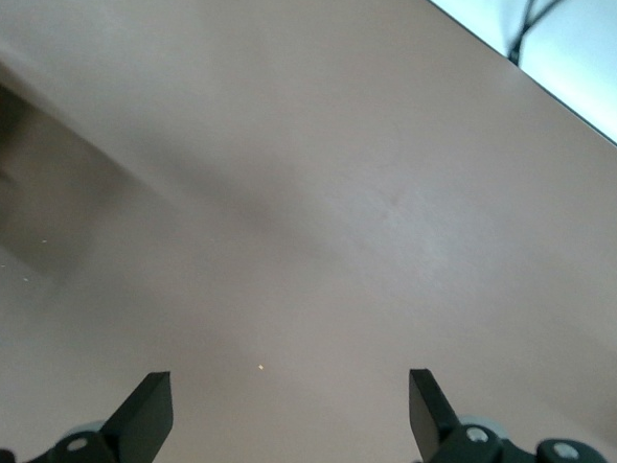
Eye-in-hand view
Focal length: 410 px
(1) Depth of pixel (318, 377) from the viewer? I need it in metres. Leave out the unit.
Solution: 0.522
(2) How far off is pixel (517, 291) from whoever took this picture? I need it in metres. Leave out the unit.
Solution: 0.504
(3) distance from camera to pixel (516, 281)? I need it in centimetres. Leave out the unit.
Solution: 50.3
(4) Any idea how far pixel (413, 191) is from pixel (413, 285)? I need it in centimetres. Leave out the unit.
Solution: 11.8
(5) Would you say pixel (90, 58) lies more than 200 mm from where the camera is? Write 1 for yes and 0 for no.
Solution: 1
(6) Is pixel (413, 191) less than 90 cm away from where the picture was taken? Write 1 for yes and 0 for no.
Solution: 1
